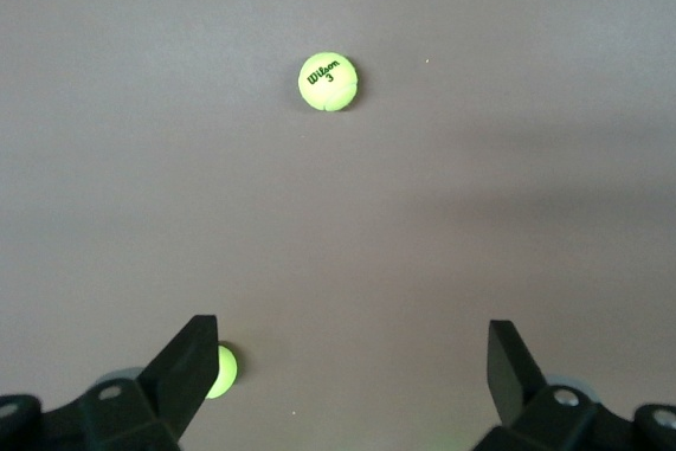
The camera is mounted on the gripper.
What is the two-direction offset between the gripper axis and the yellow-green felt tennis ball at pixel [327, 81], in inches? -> 2.0in to the left; 5.2in up
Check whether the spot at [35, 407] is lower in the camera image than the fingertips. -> yes
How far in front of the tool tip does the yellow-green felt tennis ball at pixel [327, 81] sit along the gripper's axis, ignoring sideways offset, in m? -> 0.363m
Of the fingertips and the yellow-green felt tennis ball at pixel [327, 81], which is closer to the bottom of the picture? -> the fingertips
